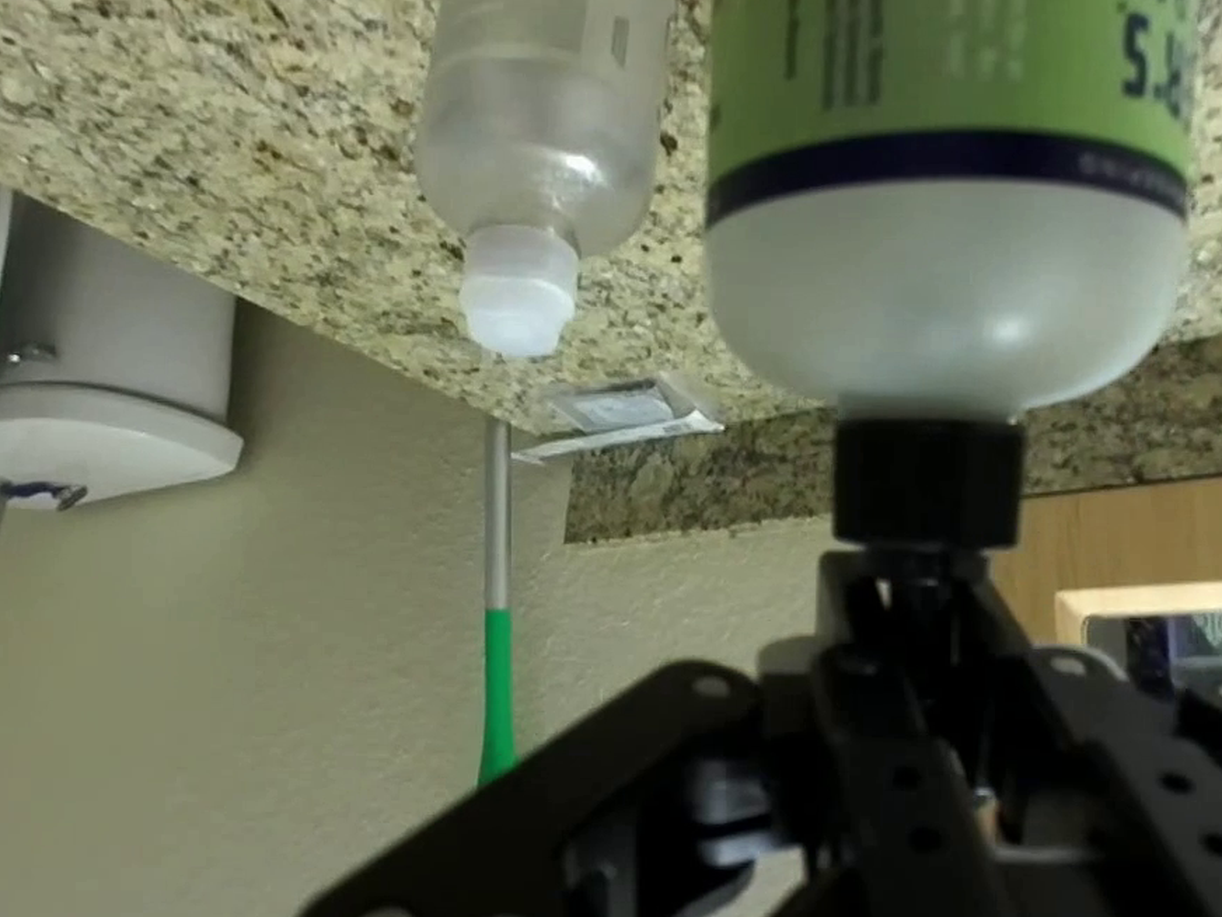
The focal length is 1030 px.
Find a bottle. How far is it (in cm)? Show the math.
Position in the image: (536, 138)
Endpoints: (414, 155), (654, 181)
Span in the image = √((654 - 414)² + (181 - 155)²) = 241 px
Physical span ≈ 5.6 cm
Distance = focal length × physical span / span in the image = 1030 × 5.6 / 241 = 23.9 cm
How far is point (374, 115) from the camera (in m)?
0.425
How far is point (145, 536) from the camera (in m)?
1.182
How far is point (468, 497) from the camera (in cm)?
87.5
